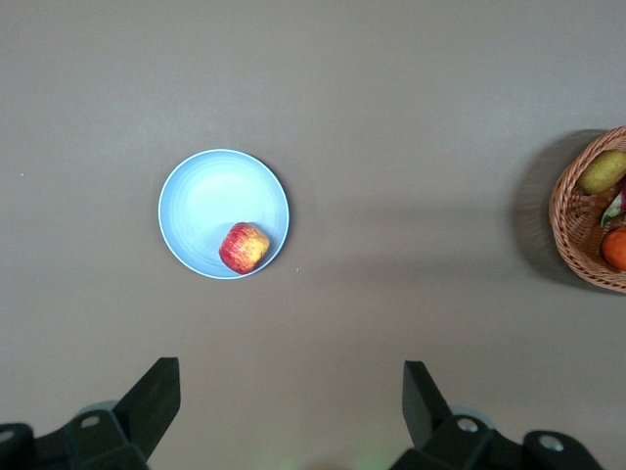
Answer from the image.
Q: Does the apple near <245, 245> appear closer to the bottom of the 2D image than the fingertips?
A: No.
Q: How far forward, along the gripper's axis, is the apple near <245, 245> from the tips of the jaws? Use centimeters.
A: 37.4 centimeters more.
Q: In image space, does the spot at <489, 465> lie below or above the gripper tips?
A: In the frame, the spot at <489, 465> is below the gripper tips.
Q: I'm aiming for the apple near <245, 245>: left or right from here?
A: Left!
